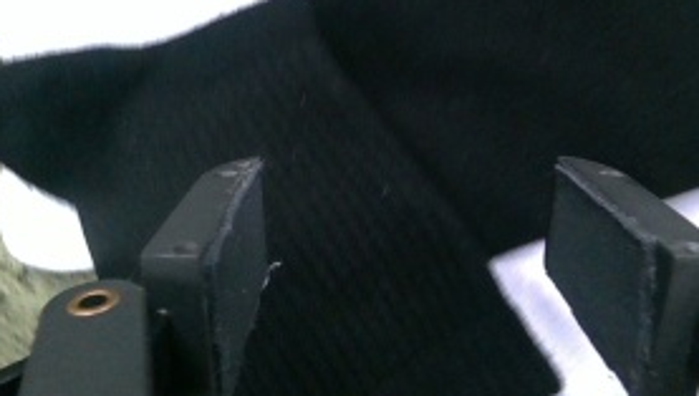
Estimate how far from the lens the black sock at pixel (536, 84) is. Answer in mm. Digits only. 121
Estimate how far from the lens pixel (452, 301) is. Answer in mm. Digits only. 117
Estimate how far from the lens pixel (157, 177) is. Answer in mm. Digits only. 128
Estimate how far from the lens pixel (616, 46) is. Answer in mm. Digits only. 115
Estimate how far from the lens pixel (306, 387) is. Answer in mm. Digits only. 118
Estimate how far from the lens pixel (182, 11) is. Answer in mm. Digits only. 194
